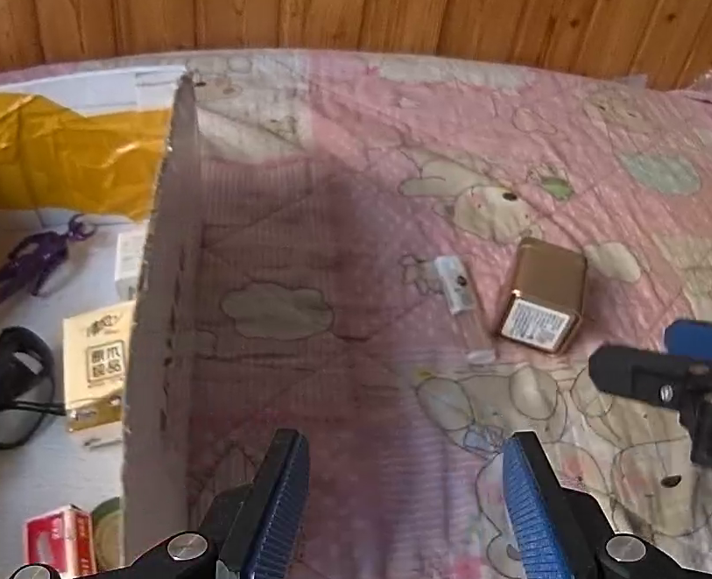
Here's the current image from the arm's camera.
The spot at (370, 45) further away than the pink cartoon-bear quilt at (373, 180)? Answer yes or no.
yes

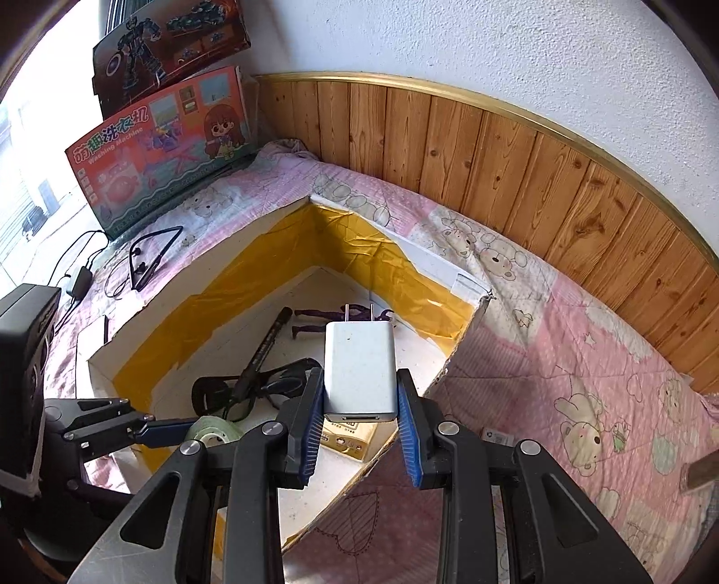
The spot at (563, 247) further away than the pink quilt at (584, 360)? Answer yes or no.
yes

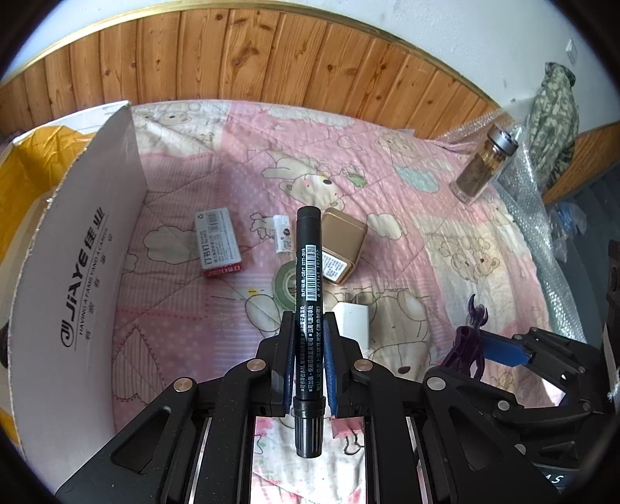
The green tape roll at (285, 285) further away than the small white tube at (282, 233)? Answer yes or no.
no

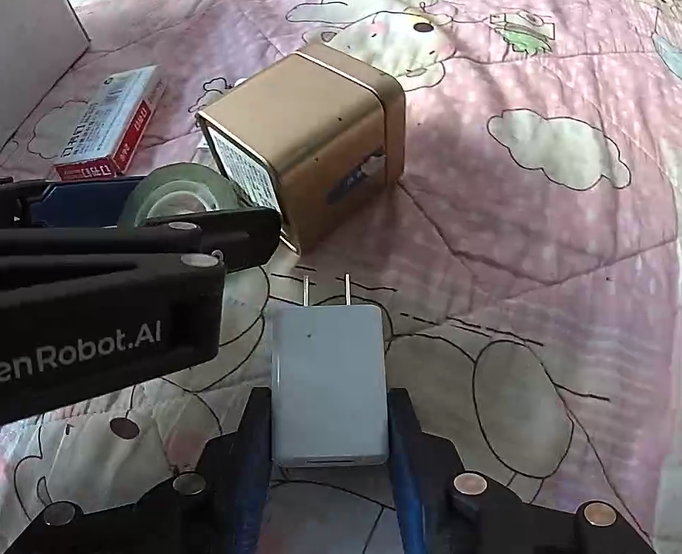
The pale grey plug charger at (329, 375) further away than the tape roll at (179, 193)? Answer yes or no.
no

